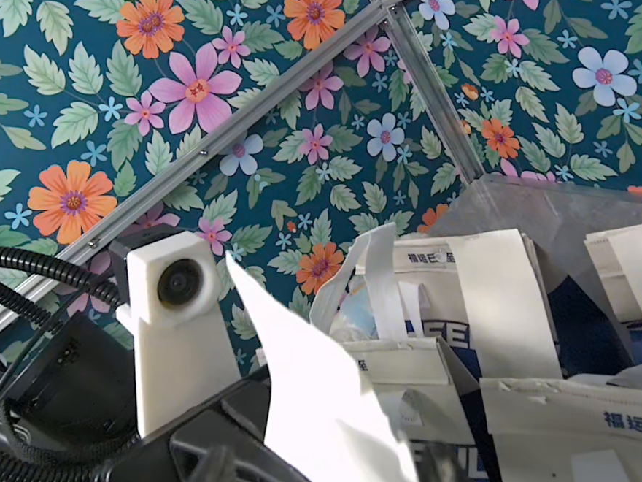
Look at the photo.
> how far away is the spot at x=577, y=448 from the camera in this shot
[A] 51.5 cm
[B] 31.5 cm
[B]
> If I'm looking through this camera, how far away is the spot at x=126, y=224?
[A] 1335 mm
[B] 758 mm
[B]
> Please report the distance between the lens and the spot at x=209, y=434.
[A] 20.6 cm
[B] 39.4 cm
[A]
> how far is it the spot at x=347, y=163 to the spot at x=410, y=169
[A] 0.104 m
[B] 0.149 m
[B]
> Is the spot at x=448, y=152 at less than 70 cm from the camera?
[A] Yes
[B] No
[B]
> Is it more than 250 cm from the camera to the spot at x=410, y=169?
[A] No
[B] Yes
[A]
